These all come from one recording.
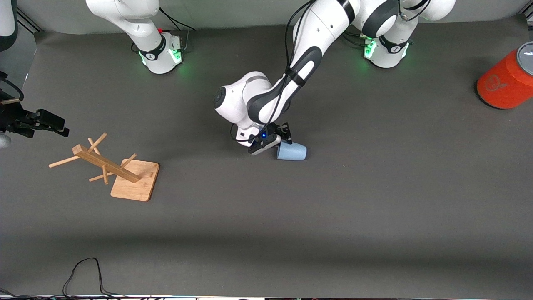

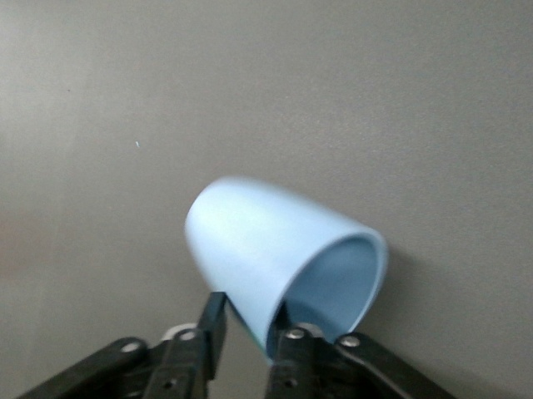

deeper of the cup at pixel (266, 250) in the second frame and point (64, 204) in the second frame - Point (64, 204) in the second frame
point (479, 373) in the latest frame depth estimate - 15.7 cm
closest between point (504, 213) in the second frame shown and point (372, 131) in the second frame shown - Point (504, 213) in the second frame shown
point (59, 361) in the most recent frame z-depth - 37.4 cm
